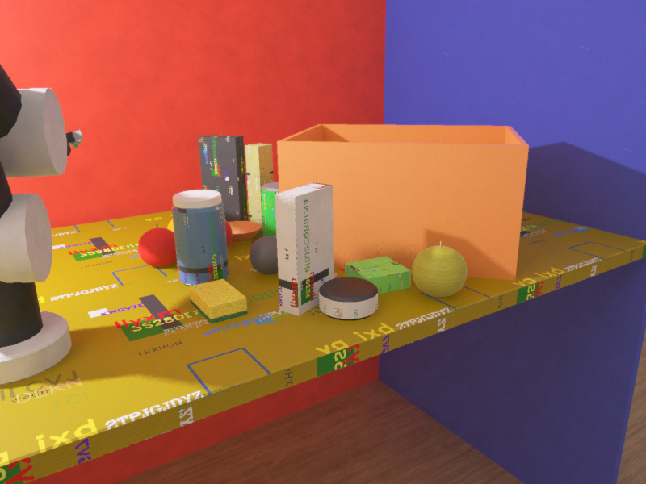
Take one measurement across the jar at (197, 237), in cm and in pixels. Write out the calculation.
Real span ≈ 7.9 cm
Edge pixels: (175, 239), (225, 235)
Apparent span = √((225 - 175)² + (239 - 235)²) = 50 px
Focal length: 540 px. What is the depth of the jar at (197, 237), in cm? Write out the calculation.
Depth = focal length × real span / apparent span = 540 × 7.9 / 50 = 85.3 cm
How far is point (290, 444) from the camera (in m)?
1.624
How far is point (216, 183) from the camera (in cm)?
116.1
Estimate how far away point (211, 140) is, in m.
1.134
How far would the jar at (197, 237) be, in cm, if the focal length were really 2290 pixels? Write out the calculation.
Depth = focal length × real span / apparent span = 2290 × 7.9 / 50 = 361.8 cm
